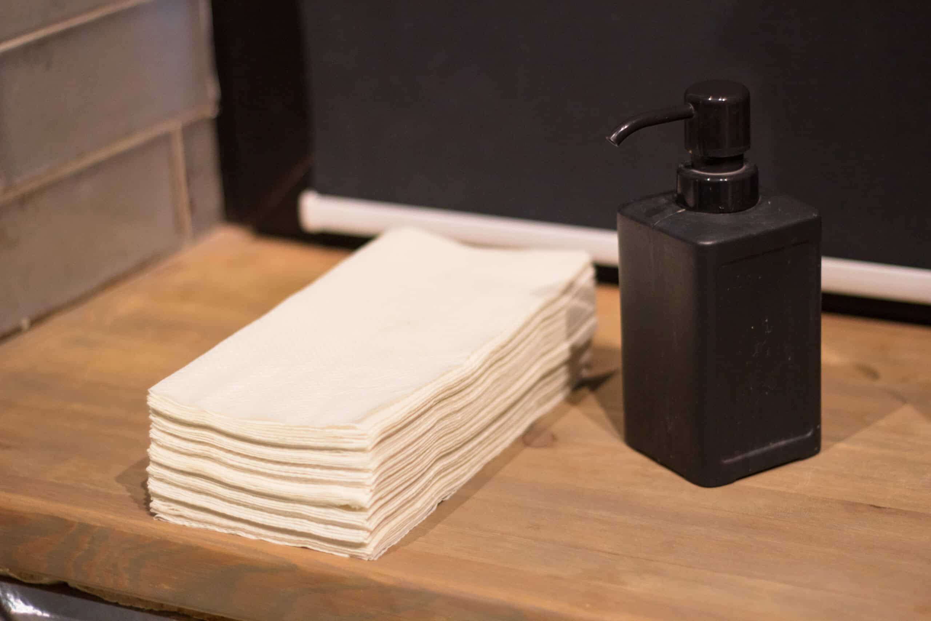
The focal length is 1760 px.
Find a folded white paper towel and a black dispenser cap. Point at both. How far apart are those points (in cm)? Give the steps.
Folded white paper towel: pixel (369, 393), depth ≈ 72.6 cm
Black dispenser cap: pixel (708, 147), depth ≈ 73.2 cm
Offset in the image plane ≈ 17.4 cm
Depth offset = 73.2 - 72.6 = 0.6 cm
Straight-line distance = sqrt(offset in the image plane^2 + depth offset^2) = sqrt(17.4^2 + 0.6^2) = 17.4 cm
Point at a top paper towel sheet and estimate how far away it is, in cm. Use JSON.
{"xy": [370, 332], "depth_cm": 78.7}
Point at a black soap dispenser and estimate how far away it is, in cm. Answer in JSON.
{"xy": [720, 306], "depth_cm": 72.7}
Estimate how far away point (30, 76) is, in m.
0.900
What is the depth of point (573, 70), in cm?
93.3
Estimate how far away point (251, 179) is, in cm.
105.2
